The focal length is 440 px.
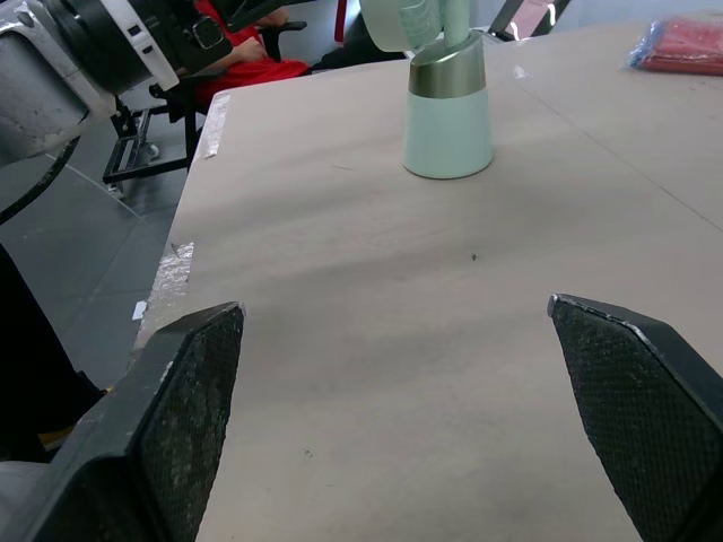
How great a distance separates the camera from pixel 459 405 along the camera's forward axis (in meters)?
0.209

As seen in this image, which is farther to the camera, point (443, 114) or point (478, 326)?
point (443, 114)

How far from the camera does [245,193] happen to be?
39.6cm

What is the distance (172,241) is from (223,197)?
67 millimetres

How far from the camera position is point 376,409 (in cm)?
21.3

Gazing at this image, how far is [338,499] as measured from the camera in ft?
0.600

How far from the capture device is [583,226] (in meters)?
0.302

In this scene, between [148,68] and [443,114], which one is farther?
[443,114]

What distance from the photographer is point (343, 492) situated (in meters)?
0.185

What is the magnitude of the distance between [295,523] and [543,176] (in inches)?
12.12

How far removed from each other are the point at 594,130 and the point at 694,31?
9.65 inches

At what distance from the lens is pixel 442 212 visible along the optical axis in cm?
33.5

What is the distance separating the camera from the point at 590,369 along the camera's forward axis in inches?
3.42

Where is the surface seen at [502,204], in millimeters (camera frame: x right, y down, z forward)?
(105, -50, 333)

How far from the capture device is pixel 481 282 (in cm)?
27.1

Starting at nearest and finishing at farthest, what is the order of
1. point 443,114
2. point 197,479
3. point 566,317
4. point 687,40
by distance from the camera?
point 197,479 → point 566,317 → point 443,114 → point 687,40

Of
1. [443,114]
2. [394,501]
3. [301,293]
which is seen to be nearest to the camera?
[394,501]

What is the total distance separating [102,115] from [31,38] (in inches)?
1.64

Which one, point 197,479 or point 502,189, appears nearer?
point 197,479

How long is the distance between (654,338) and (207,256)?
305 millimetres

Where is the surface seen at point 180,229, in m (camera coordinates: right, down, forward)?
(-0.150, -0.034, 0.361)

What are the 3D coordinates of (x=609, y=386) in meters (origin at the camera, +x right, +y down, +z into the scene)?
(0.045, 0.021, 0.080)
